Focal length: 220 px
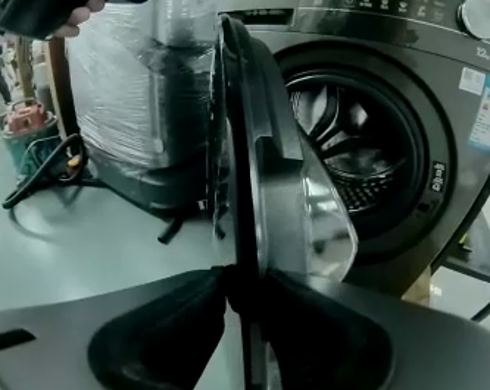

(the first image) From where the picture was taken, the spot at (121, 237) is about 835 mm away.
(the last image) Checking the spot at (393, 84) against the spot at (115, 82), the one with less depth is the spot at (393, 84).
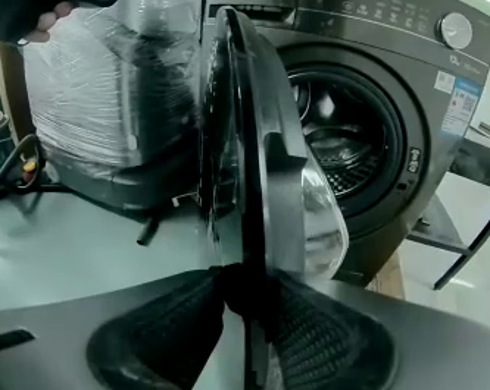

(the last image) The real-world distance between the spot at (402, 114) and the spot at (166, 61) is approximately 717 mm.
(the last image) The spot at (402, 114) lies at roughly 353 mm from the camera.
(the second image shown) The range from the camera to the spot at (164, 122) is 767 mm.
